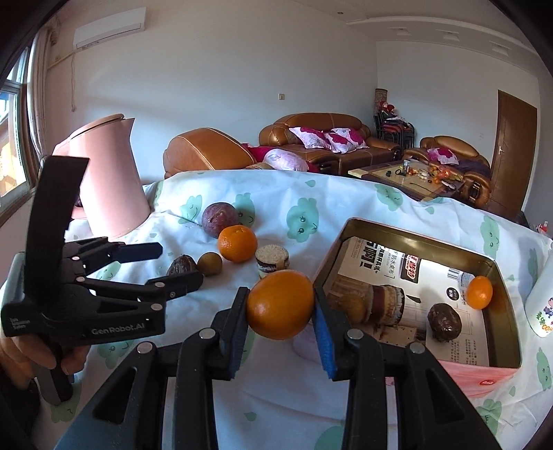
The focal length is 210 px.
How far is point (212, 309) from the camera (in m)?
0.189
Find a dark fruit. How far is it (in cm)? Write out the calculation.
Position in the image: (219, 216)
Edges: (203, 228), (234, 207)
Apparent size = sqrt((234 - 203)^2 + (228 - 207)^2) = 37 px
True size: about 4.9 cm
Distance from the camera = focal length * true size / apparent size = 210 * 4.9 / 37 = 27.8 cm
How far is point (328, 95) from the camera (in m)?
2.768
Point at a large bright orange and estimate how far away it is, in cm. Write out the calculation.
Position in the image: (281, 302)
Edges: (246, 304), (314, 304)
Apparent size = 314 - 246 = 68 px
True size: about 3.4 cm
Distance from the camera = focal length * true size / apparent size = 210 * 3.4 / 68 = 10.5 cm
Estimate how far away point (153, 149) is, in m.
1.823
